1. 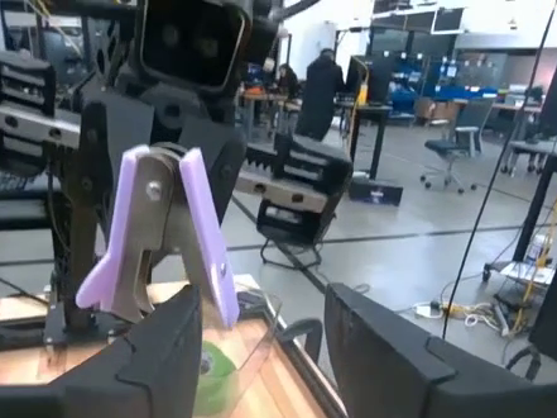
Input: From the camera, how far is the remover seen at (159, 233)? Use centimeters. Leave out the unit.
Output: 11
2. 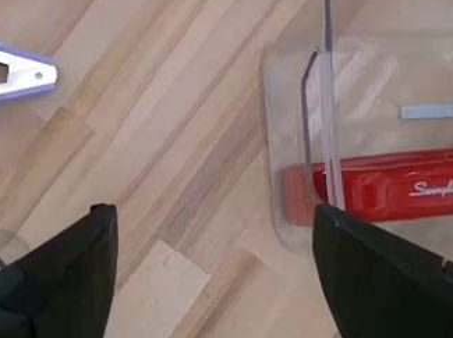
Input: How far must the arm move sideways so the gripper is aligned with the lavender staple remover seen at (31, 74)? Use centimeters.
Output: left: 9
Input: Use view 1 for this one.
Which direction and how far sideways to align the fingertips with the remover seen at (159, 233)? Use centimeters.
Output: left: 3
